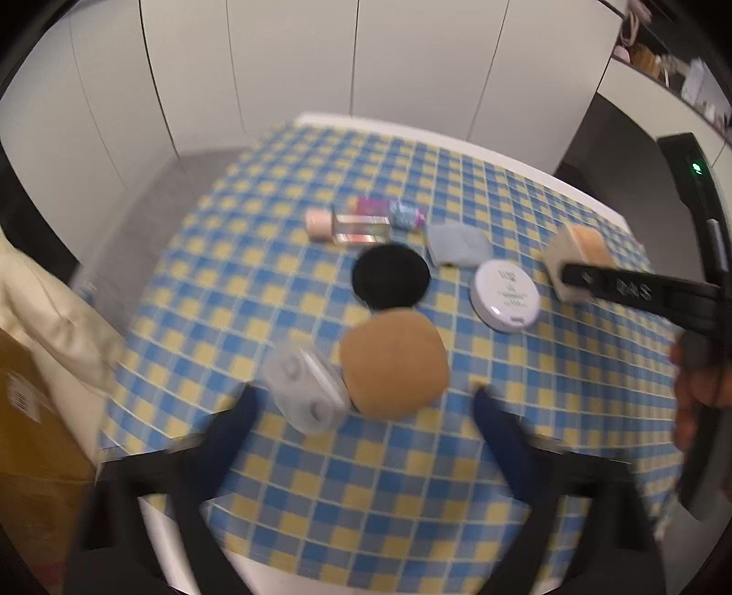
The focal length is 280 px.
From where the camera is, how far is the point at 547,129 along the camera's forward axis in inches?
28.56

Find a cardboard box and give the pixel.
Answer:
(28, 426)

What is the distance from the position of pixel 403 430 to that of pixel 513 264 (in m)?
0.144

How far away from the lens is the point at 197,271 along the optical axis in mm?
187

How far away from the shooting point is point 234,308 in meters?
0.175

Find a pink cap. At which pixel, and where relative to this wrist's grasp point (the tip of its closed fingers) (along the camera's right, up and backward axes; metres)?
(319, 225), offset (-0.031, 0.095, -0.060)

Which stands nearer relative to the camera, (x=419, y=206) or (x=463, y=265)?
(x=463, y=265)

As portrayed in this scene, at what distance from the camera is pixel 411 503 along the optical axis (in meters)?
0.127

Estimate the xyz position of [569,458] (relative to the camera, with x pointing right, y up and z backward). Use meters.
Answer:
(0.064, -0.046, -0.061)

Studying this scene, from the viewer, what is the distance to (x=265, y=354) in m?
0.162

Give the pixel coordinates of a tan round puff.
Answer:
[394, 364]

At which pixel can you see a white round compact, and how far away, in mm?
[506, 295], 177 mm

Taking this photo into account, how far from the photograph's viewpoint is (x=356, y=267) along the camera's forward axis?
0.614 feet

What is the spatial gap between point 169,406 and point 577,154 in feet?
6.805

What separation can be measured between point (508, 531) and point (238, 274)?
9.97 inches

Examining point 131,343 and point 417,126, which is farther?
point 417,126

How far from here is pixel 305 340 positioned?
0.168 m

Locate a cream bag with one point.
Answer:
[51, 311]

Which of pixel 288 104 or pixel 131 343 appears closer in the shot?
pixel 131 343

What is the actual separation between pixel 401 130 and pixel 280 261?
0.248 m

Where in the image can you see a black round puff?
(391, 276)

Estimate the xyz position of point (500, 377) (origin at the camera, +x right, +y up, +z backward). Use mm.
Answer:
(90, -44, -163)

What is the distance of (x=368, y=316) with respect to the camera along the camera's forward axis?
17.8 centimetres
